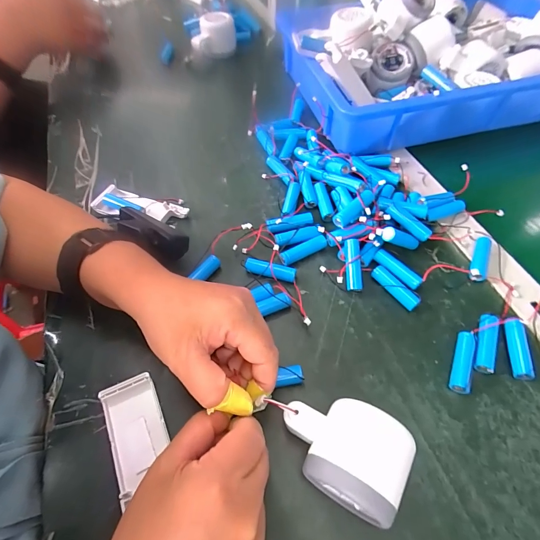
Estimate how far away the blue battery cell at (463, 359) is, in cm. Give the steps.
Endpoints: (466, 331), (458, 393)
Real size ≈ 5.2 cm
Size in pixels = √((466 - 458)² + (393 - 331)²) = 63 px
Focal length ≈ 340 px
Depth = focal length · real size / size in pixels = 340 · 5.2 / 63 = 28.1 cm
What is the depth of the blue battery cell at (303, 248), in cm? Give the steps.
Endpoints: (281, 260), (326, 239)
Real size ≈ 5.2 cm
Size in pixels = √((326 - 281)² + (260 - 239)²) = 50 px
Depth = focal length · real size / size in pixels = 340 · 5.2 / 50 = 35.4 cm
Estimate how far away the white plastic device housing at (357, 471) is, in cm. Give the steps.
Endpoints: (283, 411), (405, 485)
Real size ≈ 9.5 cm
Size in pixels = √((405 - 283)² + (485 - 411)²) = 143 px
Depth = focal length · real size / size in pixels = 340 · 9.5 / 143 = 22.6 cm
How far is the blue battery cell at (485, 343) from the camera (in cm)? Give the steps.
Endpoints: (490, 314), (484, 373)
Real size ≈ 5.1 cm
Size in pixels = √((490 - 484)² + (373 - 314)²) = 59 px
Depth = focal length · real size / size in pixels = 340 · 5.1 / 59 = 29.4 cm
